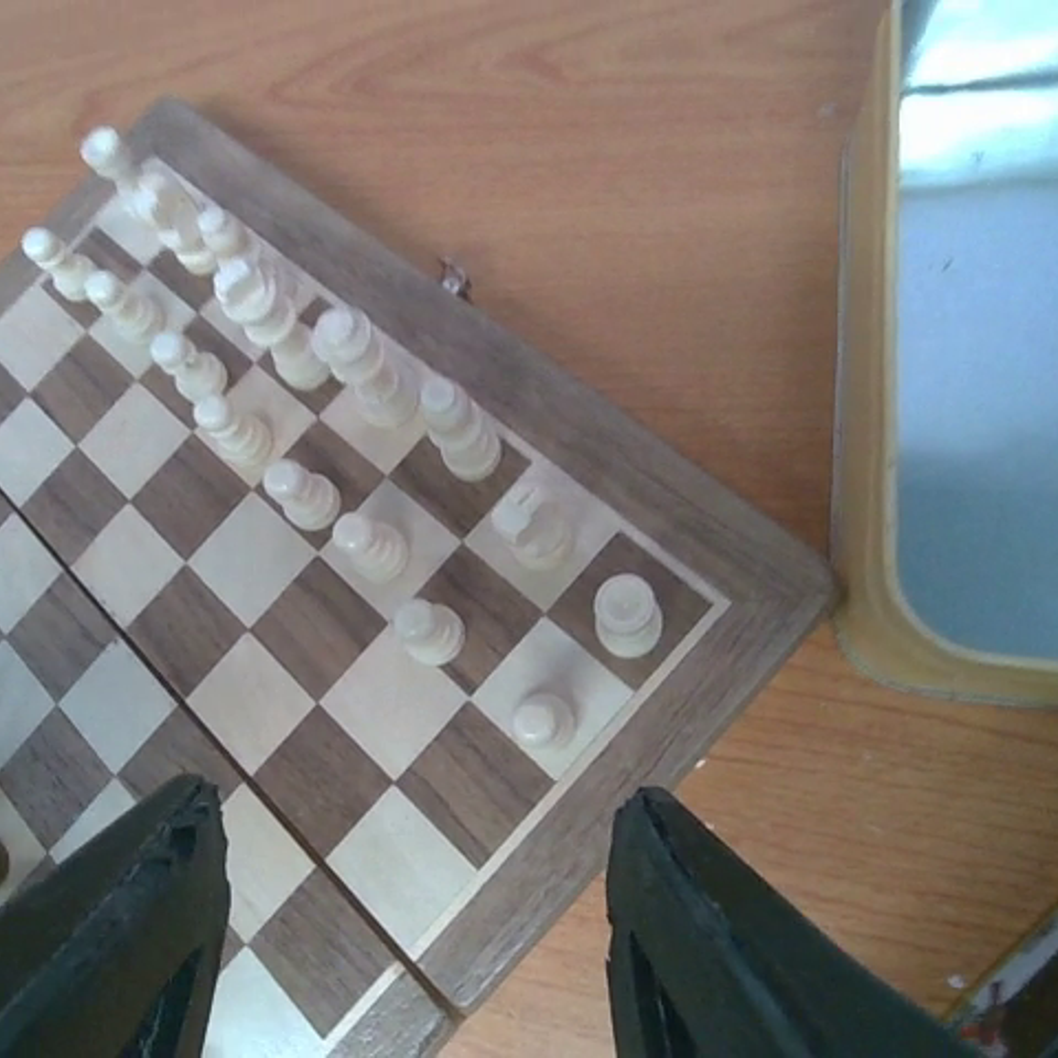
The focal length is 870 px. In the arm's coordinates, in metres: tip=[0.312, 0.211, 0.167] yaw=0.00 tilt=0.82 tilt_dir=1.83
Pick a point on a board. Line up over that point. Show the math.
Board: at (455, 838)
Going straight down, the gripper lands at: (569, 805)
Gap right in the picture ≈ -0.029 m
Gap up in the picture ≈ -0.008 m
Picture right, in the arm's axes = (cos(yaw), sin(yaw)) = (cos(0.00), sin(0.00)) = (1.000, 0.000)
Picture up, in the arm's axes = (-sin(yaw), cos(yaw)) = (0.000, 1.000)
Move = gap right · picture right + gap up · picture up = -0.029 · (1.000, 0.000) + (-0.008) · (0.000, 1.000) = (-0.029, -0.008) m
New position = tip + move = (0.312, 0.211) + (-0.029, -0.008) = (0.283, 0.203) m
Length of the move = √((-0.029)² + (-0.008)²) = 0.030 m
Already lined up (within 0.02 m)? 0.030 ≥ 0.02, so no
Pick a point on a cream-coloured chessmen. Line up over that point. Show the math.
Cream-coloured chessmen: at (627, 607)
Going straight down, the gripper lands at: (569, 805)
Gap right in the picture ≈ 0.019 m
Gap up in the picture ≈ 0.043 m
Picture right, in the arm's axes = (cos(yaw), sin(yaw)) = (cos(0.00), sin(0.00)) = (1.000, 0.000)
Picture up, in the arm's axes = (-sin(yaw), cos(yaw)) = (0.000, 1.000)
Move = gap right · picture right + gap up · picture up = 0.019 · (1.000, 0.000) + 0.043 · (0.000, 1.000) = (0.019, 0.043) m
New position = tip + move = (0.312, 0.211) + (0.019, 0.043) = (0.331, 0.254) m
Length of the move = √(0.019² + 0.043²) = 0.047 m
Already lined up (within 0.02 m)? 0.047 ≥ 0.02, so no
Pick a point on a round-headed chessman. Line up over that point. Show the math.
Round-headed chessman: at (201, 375)
Going straight down, the gripper lands at: (569, 805)
Gap right in the picture ≈ -0.104 m
Gap up in the picture ≈ 0.126 m
Picture right, in the arm's axes = (cos(yaw), sin(yaw)) = (cos(0.00), sin(0.00)) = (1.000, 0.000)
Picture up, in the arm's axes = (-sin(yaw), cos(yaw)) = (0.000, 1.000)
Move = gap right · picture right + gap up · picture up = -0.104 · (1.000, 0.000) + 0.126 · (0.000, 1.000) = (-0.104, 0.126) m
New position = tip + move = (0.312, 0.211) + (-0.104, 0.126) = (0.208, 0.337) m
Length of the move = √((-0.104)² + 0.126²) = 0.163 m
Already lined up (within 0.02 m)? 0.163 ≥ 0.02, so no
